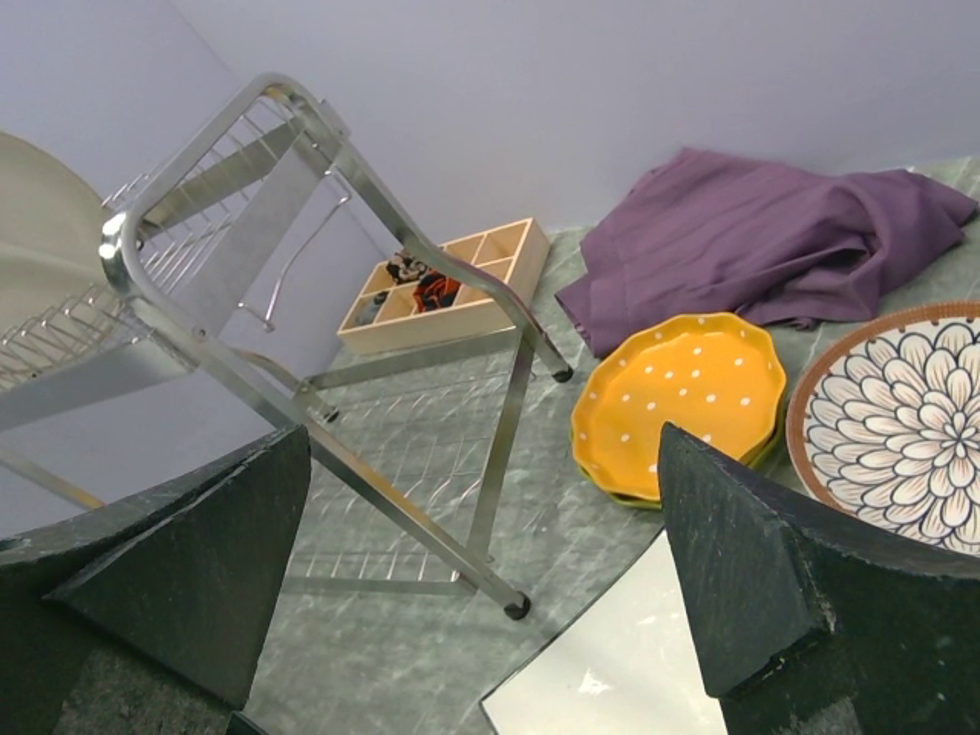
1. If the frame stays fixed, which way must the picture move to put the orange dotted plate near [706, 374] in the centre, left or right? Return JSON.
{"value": "left"}
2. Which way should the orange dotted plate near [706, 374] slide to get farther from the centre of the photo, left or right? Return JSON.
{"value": "right"}
